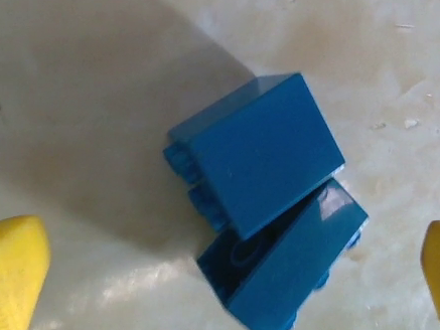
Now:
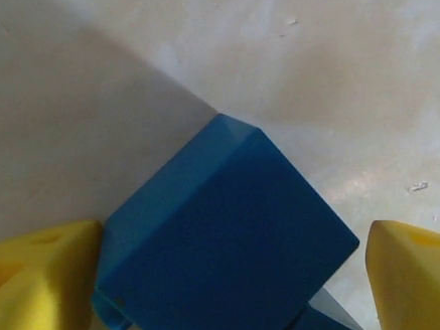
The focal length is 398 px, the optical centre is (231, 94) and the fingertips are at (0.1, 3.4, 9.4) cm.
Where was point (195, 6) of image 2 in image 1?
out of view
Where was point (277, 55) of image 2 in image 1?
[280, 23]
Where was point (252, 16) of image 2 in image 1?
out of view
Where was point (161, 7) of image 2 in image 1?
out of view
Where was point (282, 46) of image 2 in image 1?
[284, 16]
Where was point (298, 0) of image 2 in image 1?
out of view
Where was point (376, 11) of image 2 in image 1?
out of view
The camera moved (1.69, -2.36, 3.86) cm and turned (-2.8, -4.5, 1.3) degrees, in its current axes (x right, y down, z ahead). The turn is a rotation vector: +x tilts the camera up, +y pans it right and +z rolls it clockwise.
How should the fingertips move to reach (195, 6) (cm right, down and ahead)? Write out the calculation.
Match in image 1: out of view, so can't triangulate
Depth by eye ~ 9.8 cm
Right of the camera = (x - centre x) * depth / focal length = (195 - 231) * 9.8 / 398 = -0.9 cm
Down from the camera = (y - centre y) * depth / focal length = (6 - 94) * 9.8 / 398 = -2.2 cm
Offset = (right, down, depth) - fingertips = (-0.9, -2.2, 9.8) - (0.1, 3.4, 9.4) = (-1.0, -5.6, 0.4) cm
Between the fingers? no
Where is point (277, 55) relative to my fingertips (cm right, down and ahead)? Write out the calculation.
Match in image 1: (280, 23)
Lens distortion: small
With the camera's turn undone = (280, 23) rotated by (2.8, 4.5, -1.3) degrees = (311, 0)
Shift in y = 0 - 55 = -55 px
Pixels from centre = 0 - 94 = -94 px
Depth = (focal length * move down - pixels from centre * move ahead) / shift = (398 * (-2.36) - (-94) * 3.86) / (-55) = (-939.28 - (-362.84)) / (-55) = -576.44 / (-55) = 10.5 cm
Right of the camera = (x - centre x) * depth / focal length = (277 - 231) * 10.5 / 398 = 1.2 cm
Down from the camera = (y - centre y) * depth / focal length = (55 - 94) * 10.5 / 398 = -1.0 cm
Offset = (right, down, depth) - fingertips = (1.2, -1.0, 10.5) - (0.1, 3.4, 9.4) = (1.1, -4.4, 1.1) cm
Between the fingers? no
